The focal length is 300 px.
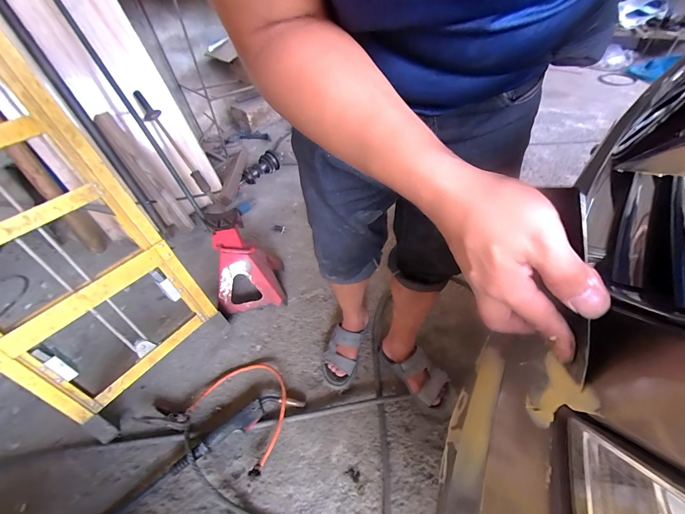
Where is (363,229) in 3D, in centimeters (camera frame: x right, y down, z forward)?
(3.6, -4.8, 52.9)

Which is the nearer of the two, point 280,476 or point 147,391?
point 280,476

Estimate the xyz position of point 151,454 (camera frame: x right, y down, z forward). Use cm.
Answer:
(-50.2, 51.8, 79.1)

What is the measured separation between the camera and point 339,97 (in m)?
0.22

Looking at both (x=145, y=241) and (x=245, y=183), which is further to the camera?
(x=245, y=183)

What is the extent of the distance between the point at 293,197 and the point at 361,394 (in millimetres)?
1146

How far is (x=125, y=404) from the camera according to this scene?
0.87 m

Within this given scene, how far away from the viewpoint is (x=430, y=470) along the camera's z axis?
71.4 centimetres

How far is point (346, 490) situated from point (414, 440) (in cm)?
19.8

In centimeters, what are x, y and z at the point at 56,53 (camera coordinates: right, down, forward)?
(-110.2, -78.2, 115.8)

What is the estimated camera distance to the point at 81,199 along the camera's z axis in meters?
0.66

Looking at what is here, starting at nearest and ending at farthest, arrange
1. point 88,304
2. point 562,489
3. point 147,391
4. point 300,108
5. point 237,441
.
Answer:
point 562,489 → point 300,108 → point 88,304 → point 237,441 → point 147,391

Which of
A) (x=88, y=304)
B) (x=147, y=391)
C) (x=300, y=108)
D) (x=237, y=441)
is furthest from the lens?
(x=147, y=391)

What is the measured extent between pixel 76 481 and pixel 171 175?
1119 mm

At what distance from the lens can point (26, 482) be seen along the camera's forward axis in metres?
0.78

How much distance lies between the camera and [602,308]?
0.594 ft

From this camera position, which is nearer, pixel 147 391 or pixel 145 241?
pixel 145 241

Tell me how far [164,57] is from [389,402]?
2.41m

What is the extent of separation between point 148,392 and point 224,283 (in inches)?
15.13

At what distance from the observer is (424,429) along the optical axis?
2.538 feet

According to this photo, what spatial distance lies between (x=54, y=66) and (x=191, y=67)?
1.27 meters

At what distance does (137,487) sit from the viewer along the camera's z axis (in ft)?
2.43

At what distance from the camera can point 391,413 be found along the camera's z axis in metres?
0.81
